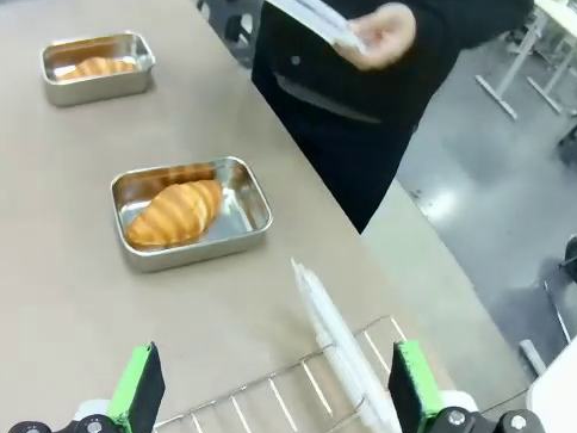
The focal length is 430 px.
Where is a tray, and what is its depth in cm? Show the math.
Position in the image: (242, 187)
Endpoints: (117, 226), (264, 195)
Size in pixels = √((264 - 117)² + (226 - 195)²) = 150 px
Real size ≈ 19.4 cm
Depth = focal length · real size / size in pixels = 430 · 19.4 / 150 = 55.6 cm
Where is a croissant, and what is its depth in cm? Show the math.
Position in the image: (184, 209)
Endpoints: (130, 225), (220, 204)
Size in pixels = √((220 - 130)² + (225 - 204)²) = 92 px
Real size ≈ 12.1 cm
Depth = focal length · real size / size in pixels = 430 · 12.1 / 92 = 56.6 cm
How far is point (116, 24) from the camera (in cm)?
82.8
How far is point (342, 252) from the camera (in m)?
0.586
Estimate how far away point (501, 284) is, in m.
1.702
